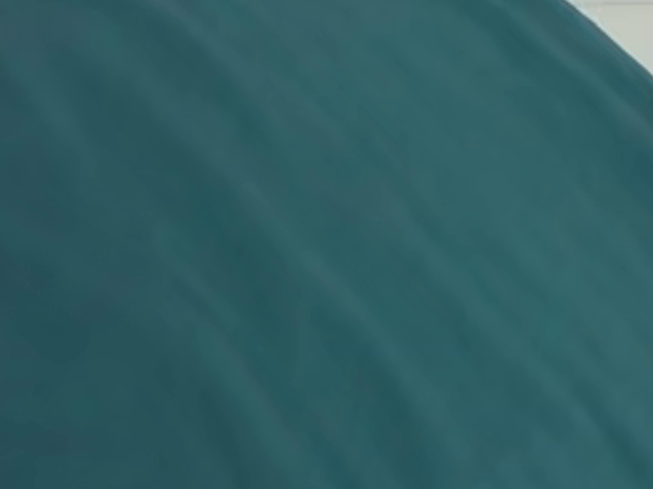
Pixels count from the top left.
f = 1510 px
Input: From this vantage point, how far off is the spot at pixel 428,157?
Output: I'd estimate 441 mm.
Input: Is the spot at pixel 222,418 in front of the spot at pixel 314,199, as seen from the camera? Return a boolean.
Output: True
Input: For this image, determine the depth of the spot at pixel 269,336.
Output: About 354 mm from the camera.
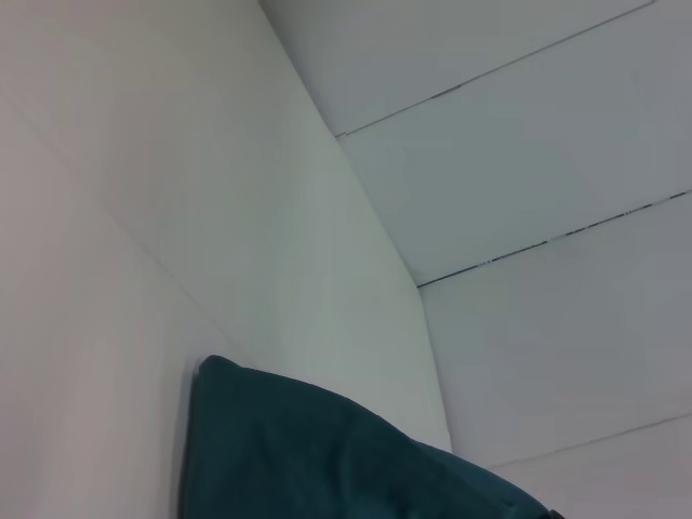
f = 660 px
Input: From this vantage point, how far off is the spot at pixel 447,29?
Output: I'd estimate 876 mm.
Input: Is the spot at pixel 54,89 in front of the spot at pixel 353,295, as seen from the camera? Return a boolean.
Output: True
Input: For this image, determine the depth of the spot at pixel 458,237.
Output: About 1135 mm from the camera.
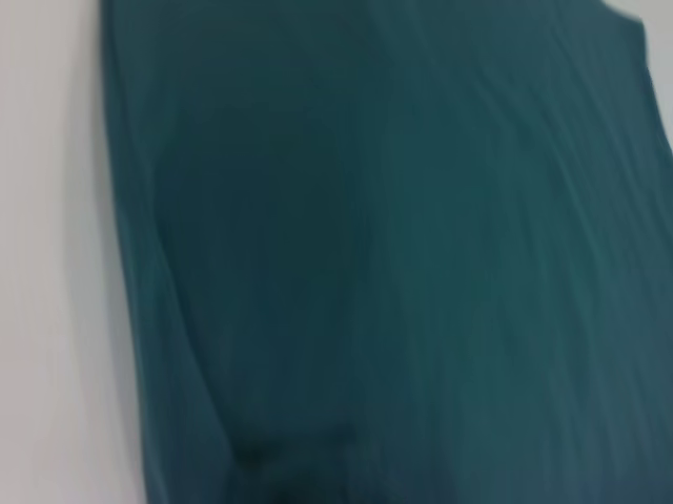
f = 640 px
Input: From this vantage point, how far off is the spot at pixel 47,456?
Output: I'd estimate 189 mm.
Input: Is the spot at pixel 559,268 in front of the spot at pixel 27,185, as seen from the camera? Return a boolean.
Output: False
Input: For this image, determine the depth of the spot at pixel 19,183.
Output: About 208 mm from the camera.
